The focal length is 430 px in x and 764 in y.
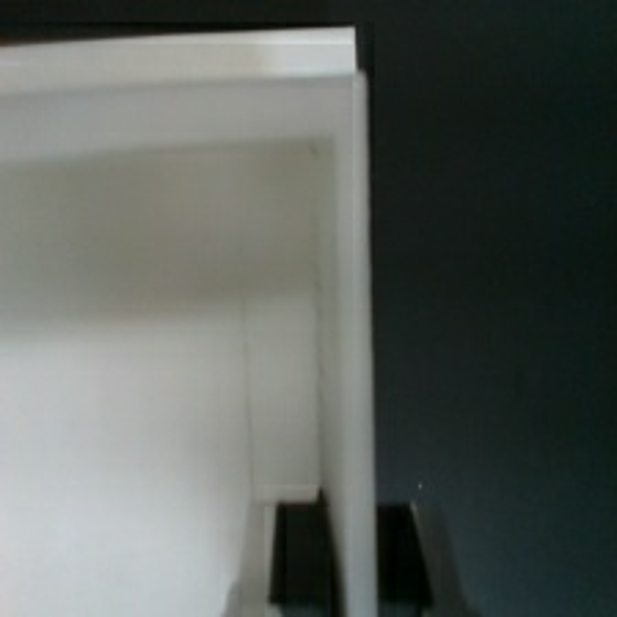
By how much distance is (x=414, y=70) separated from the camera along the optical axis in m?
0.179

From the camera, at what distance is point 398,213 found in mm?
182

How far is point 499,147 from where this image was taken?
0.188 meters

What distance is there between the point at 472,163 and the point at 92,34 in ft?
0.497

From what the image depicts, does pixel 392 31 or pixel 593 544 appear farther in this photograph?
pixel 593 544

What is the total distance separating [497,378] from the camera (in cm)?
19.6

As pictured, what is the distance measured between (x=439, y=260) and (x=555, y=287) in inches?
2.22

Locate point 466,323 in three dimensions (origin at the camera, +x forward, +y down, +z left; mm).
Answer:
(191, 5, -68)

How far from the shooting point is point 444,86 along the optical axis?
181mm

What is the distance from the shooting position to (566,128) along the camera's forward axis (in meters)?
0.192

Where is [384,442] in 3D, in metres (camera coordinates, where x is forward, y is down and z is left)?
(0.188, 0.034, -0.031)

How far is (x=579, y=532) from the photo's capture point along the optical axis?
208 millimetres

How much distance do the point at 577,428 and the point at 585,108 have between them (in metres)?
0.082

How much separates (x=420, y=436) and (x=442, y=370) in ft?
0.062

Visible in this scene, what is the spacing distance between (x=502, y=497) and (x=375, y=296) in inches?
3.22

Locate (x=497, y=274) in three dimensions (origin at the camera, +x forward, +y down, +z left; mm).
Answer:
(192, -7, -81)

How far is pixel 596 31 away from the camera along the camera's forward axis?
191 mm

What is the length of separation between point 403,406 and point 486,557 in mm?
59

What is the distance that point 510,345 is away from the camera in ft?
0.642
